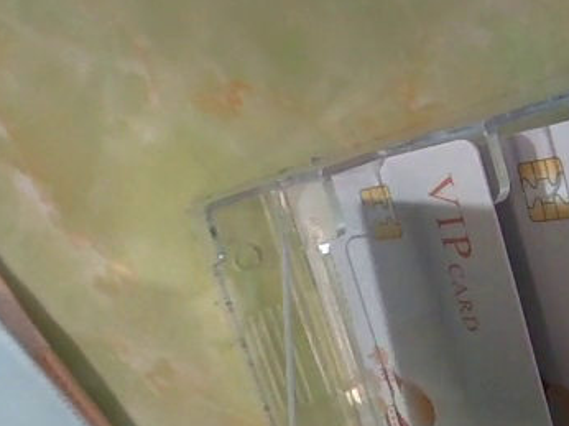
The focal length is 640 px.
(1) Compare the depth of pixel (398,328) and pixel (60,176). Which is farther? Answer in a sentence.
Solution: Pixel (60,176) is further.
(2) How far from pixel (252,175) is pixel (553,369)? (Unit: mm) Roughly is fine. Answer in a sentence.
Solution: I'd say 92 mm.
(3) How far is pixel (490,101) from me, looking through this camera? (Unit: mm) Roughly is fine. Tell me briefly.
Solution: 184 mm, roughly.
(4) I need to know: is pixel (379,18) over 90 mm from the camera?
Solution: Yes.
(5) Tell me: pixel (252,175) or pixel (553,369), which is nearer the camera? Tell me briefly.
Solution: Closer: pixel (553,369)
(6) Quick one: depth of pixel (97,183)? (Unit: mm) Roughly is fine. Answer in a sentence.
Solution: The depth is 173 mm.
